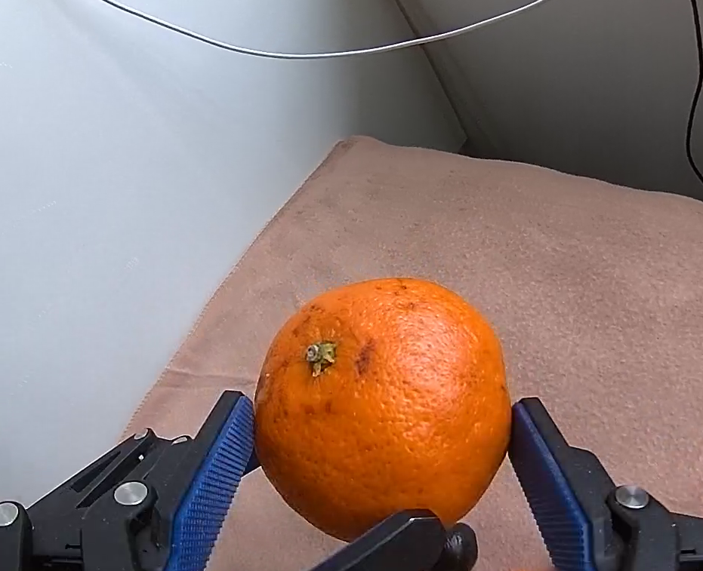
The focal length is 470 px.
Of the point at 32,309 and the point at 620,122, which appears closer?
the point at 32,309

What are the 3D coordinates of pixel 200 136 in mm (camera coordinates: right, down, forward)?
(-109, -106, 310)

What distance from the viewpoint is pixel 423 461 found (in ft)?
0.32

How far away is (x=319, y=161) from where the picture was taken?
389mm

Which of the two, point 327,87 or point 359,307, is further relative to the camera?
point 327,87

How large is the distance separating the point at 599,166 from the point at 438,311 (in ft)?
1.22

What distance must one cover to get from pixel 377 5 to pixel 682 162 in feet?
1.01

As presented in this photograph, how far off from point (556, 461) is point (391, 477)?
1.45 inches

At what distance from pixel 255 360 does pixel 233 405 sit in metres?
0.20

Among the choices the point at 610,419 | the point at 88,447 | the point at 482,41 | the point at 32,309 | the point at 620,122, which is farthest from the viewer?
the point at 482,41

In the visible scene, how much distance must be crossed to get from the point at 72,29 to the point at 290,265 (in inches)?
9.00

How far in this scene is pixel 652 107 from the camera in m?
0.29

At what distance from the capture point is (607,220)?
223 millimetres

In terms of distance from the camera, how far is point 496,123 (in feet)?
1.49

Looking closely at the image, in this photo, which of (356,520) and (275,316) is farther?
(275,316)

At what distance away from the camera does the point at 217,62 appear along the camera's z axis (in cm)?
29.9

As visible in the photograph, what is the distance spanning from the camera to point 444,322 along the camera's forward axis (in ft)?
0.38

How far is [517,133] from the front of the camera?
443mm

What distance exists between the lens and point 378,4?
0.38 metres

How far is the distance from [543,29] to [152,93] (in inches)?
11.85

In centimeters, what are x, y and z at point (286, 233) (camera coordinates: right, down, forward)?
(-5.1, -4.0, 35.9)

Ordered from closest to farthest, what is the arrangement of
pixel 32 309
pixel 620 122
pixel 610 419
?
pixel 610 419 → pixel 32 309 → pixel 620 122

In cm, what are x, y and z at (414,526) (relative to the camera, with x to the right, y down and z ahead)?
(1.3, 5.2, 9.0)
